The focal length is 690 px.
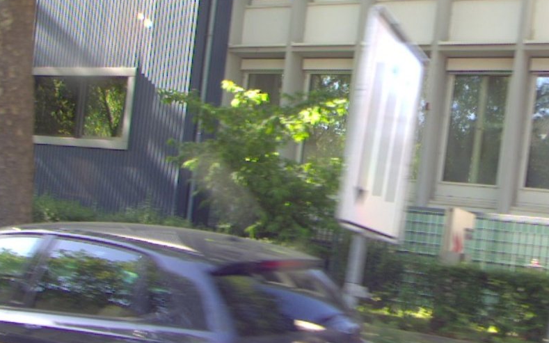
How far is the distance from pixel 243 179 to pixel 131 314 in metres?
8.40

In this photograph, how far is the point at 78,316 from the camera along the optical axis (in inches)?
141

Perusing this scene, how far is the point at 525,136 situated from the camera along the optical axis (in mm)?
14020

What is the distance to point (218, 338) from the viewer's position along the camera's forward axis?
3153 millimetres

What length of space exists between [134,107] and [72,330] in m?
14.4

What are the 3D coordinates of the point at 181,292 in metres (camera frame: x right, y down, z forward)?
(-0.45, 0.57, 3.41)

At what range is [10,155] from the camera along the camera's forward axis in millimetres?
9151

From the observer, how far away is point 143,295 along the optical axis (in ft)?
11.6

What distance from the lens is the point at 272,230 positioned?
1185cm

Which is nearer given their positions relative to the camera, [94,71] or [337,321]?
[337,321]

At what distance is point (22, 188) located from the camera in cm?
922

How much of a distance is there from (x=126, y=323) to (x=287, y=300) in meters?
0.81

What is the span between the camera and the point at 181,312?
333cm

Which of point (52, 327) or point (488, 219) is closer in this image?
point (52, 327)

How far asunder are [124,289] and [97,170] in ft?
49.3

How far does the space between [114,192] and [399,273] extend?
9151mm

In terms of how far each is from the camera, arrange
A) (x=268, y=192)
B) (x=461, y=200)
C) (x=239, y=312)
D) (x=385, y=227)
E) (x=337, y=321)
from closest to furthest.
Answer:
(x=239, y=312) < (x=337, y=321) < (x=385, y=227) < (x=268, y=192) < (x=461, y=200)

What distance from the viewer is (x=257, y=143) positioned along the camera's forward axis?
41.7 ft

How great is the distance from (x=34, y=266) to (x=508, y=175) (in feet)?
37.6

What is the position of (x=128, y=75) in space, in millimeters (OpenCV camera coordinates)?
(-3439, -2158, 17786)

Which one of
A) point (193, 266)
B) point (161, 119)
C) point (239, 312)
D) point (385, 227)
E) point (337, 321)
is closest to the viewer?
point (239, 312)

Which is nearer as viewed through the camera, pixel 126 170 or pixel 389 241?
pixel 389 241

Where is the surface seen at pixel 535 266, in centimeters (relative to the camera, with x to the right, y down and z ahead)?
(463, 160, 1163)
